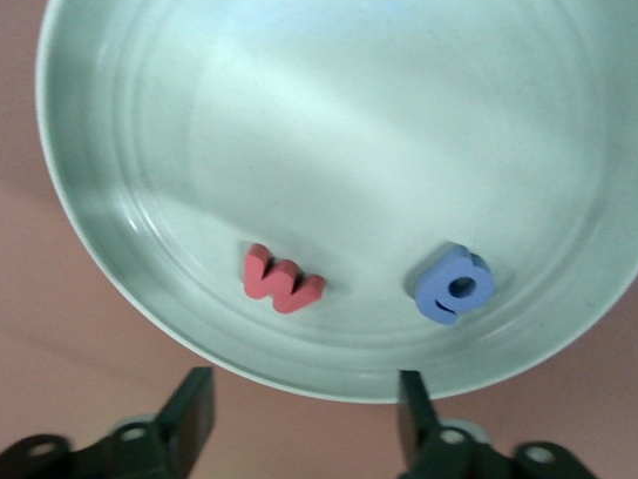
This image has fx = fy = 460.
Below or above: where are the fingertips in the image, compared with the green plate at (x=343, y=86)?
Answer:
below
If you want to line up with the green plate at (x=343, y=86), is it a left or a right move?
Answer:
right
